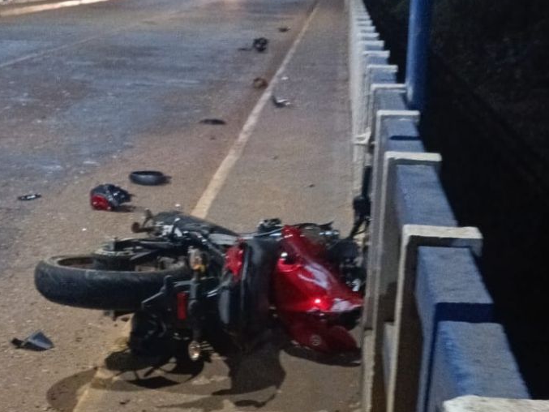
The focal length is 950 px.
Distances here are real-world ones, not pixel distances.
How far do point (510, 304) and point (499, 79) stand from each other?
13.4 meters

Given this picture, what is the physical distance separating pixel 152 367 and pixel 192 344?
22 cm

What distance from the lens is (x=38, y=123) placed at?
10.7 metres

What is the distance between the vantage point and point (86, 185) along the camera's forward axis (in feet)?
26.2

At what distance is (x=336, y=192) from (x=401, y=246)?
4.68 metres

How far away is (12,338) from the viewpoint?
4848 mm

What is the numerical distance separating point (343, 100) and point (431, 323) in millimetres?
10009

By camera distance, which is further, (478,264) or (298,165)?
(298,165)

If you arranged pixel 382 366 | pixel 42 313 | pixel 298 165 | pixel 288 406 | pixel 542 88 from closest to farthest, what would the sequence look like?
pixel 382 366, pixel 288 406, pixel 42 313, pixel 298 165, pixel 542 88

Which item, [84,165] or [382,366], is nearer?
[382,366]

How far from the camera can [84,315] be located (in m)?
5.20

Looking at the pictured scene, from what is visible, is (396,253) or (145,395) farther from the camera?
(145,395)

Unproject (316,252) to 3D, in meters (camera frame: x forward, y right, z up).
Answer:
(4.92, 0.22, -0.24)

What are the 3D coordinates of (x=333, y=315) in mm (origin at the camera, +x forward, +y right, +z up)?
(4507, 278, -513)

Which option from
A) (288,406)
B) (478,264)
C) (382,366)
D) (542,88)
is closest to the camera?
(478,264)

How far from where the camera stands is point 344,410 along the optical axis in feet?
13.4

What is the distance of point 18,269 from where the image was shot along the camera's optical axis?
5.85 m

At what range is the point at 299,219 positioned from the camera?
21.6 ft

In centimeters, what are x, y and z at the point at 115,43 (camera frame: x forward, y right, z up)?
(2000, -336, 343)

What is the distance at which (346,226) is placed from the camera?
643cm

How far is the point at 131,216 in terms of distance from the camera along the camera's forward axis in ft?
23.1

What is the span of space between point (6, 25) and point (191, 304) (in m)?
22.2

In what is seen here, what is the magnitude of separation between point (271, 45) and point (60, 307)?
15475 millimetres
